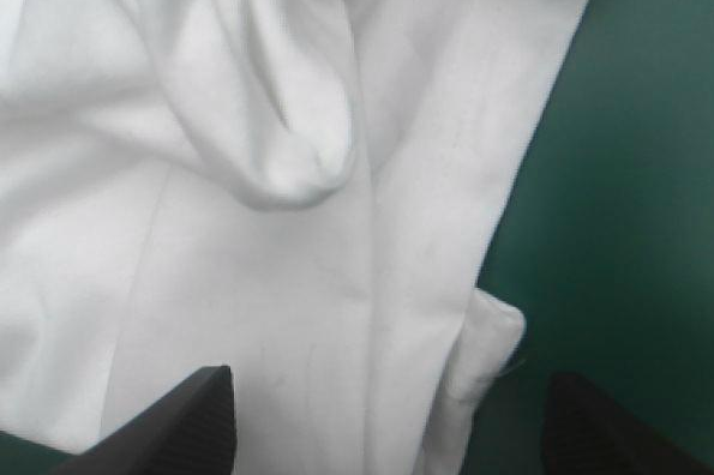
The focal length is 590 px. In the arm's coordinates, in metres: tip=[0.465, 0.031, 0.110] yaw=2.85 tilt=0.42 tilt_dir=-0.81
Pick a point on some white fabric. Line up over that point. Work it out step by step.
White fabric: pixel (286, 262)
Where the gripper would land: (417, 379)
Offset right in the picture ≈ -0.035 m
Offset up in the picture ≈ 0.026 m
Picture right, in the arm's axes = (cos(yaw), sin(yaw)) = (cos(2.85), sin(2.85)) = (-0.958, 0.287)
Picture up, in the arm's axes = (-sin(yaw), cos(yaw)) = (-0.287, -0.958)
Move = offset right · picture right + offset up · picture up = -0.035 · (-0.958, 0.287) + 0.026 · (-0.287, -0.958) = (0.026, -0.035) m
Goal = tip + move = (0.465, 0.031) + (0.026, -0.035) = (0.491, -0.004) m
Distance to move = √(0.026² + (-0.035)²) = 0.044 m
Already lined up (within 0.02 m)? 0.044 ≥ 0.02, so no
